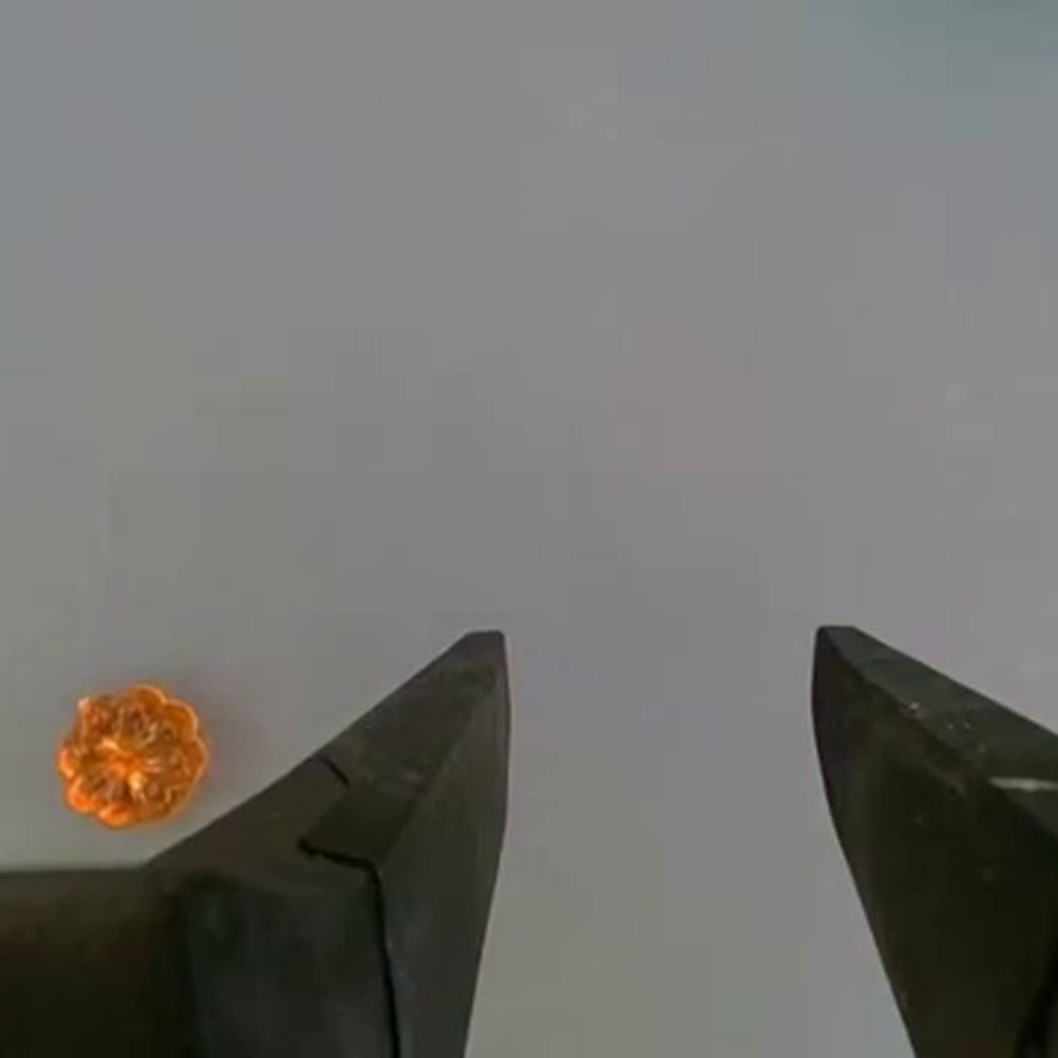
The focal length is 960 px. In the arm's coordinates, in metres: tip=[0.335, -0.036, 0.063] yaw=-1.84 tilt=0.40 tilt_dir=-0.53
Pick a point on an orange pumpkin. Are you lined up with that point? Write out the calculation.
Orange pumpkin: pixel (133, 753)
Going straight down, the gripper lands at: (586, 637)
Gap right in the image ~ -0.078 m
Gap up in the image ~ -0.019 m
Image right, in the arm's axes = (cos(yaw), sin(yaw)) = (cos(-1.84), sin(-1.84)) = (-0.266, -0.964)
Image up, in the arm's axes = (-sin(yaw), cos(yaw)) = (0.964, -0.266)
Move = gap right * image right + gap up * image up = -0.078 * (-0.266, -0.964) + (-0.019) * (0.964, -0.266) = (0.002, 0.080) m
Target = tip + move = (0.335, -0.036) + (0.002, 0.080) = (0.337, 0.044) m
Length of the move = sqrt(0.002**2 + 0.080**2) = 0.080 m
Lined up (within 0.02 m)? 0.080 >= 0.02, so no
